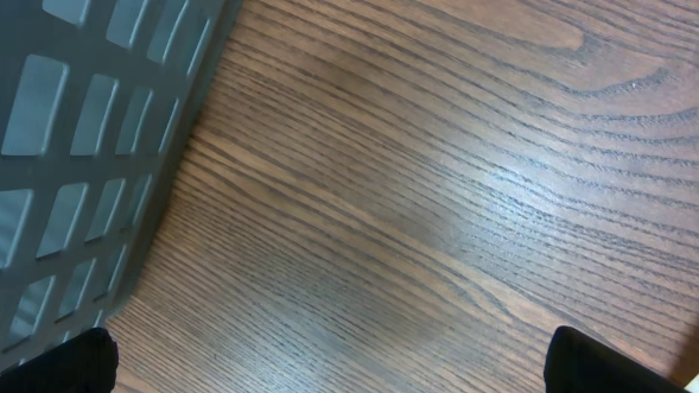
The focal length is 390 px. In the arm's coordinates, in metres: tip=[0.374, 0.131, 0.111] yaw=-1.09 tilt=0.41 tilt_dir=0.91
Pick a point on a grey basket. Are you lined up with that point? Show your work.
Grey basket: pixel (75, 76)
Where the gripper would land: (357, 258)
Offset right in the image: about -0.083 m
Offset up in the image: about 0.074 m
Image right, in the arm's axes = (cos(yaw), sin(yaw)) = (cos(-1.09), sin(-1.09)) = (0.462, -0.887)
Image up, in the arm's axes = (-sin(yaw), cos(yaw)) = (0.887, 0.462)
Move = offset right * image right + offset up * image up = -0.083 * (0.462, -0.887) + 0.074 * (0.887, 0.462) = (0.027, 0.108) m
Target = tip + move = (0.374, 0.131) + (0.027, 0.108) = (0.401, 0.239) m
Distance to move = sqrt(0.027^2 + 0.108^2) = 0.111 m
Lined up (within 0.02 m)? 0.111 >= 0.02, so no
